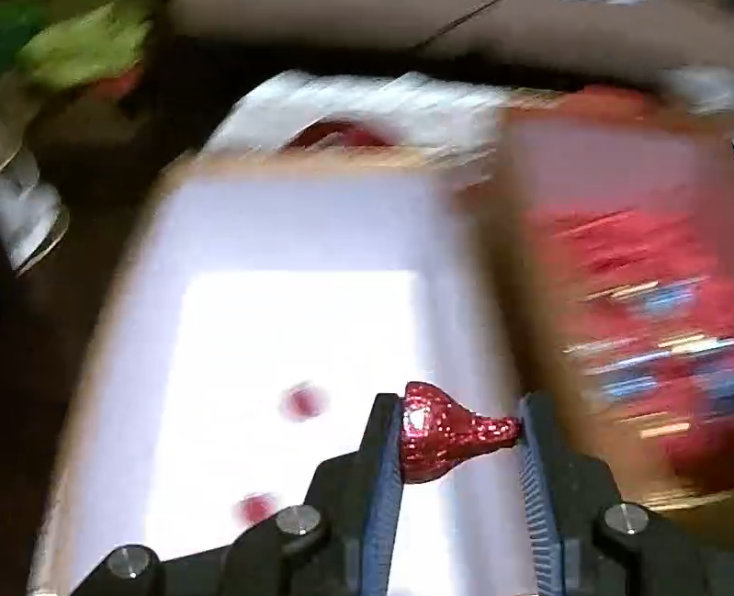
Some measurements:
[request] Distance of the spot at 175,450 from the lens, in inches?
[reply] 11.1 in.
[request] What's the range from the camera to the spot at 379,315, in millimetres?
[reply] 354 mm.
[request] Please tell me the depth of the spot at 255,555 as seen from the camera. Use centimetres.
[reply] The depth is 7.5 cm.
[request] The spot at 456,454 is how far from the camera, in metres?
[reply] 0.118 m.
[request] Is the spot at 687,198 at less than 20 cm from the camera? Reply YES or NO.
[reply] NO.
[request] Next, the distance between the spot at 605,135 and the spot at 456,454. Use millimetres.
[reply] That's roughly 264 mm.
